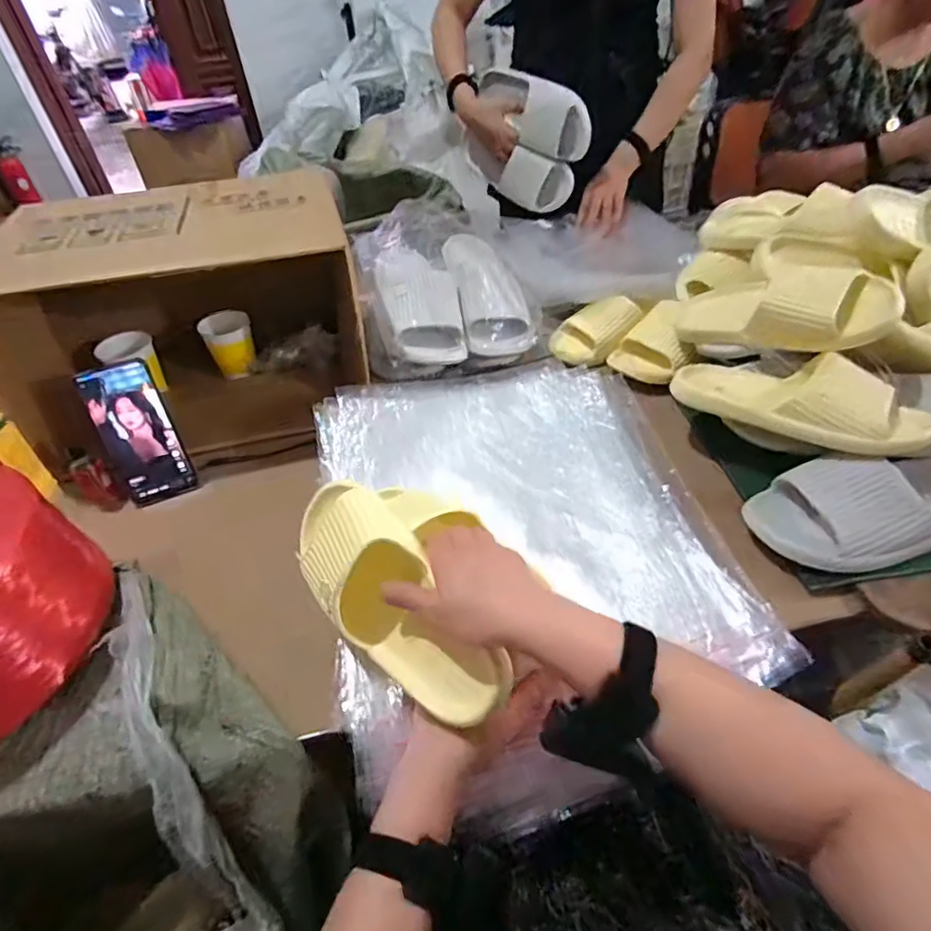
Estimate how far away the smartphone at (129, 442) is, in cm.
64.1
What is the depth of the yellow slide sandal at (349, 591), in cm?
45.5
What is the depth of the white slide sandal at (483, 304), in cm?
83.8
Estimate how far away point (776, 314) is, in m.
0.62
